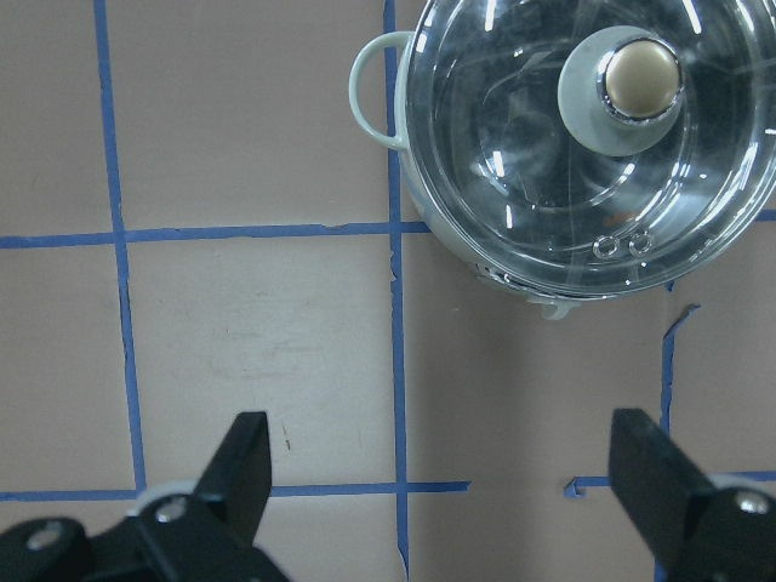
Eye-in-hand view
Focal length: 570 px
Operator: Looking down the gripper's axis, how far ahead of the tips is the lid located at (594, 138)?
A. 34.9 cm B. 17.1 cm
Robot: B
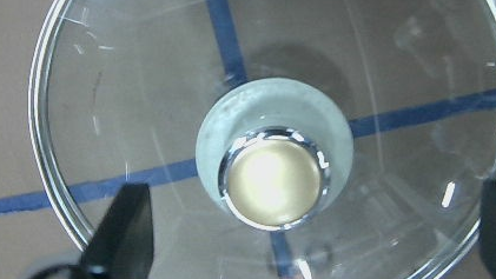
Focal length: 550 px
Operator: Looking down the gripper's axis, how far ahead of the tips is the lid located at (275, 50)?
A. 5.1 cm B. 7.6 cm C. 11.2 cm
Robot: C
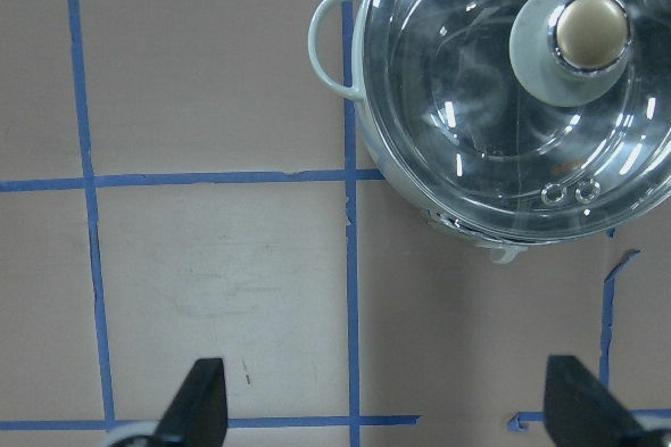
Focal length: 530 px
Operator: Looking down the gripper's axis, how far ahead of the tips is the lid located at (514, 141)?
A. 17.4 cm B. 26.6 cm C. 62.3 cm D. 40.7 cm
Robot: B
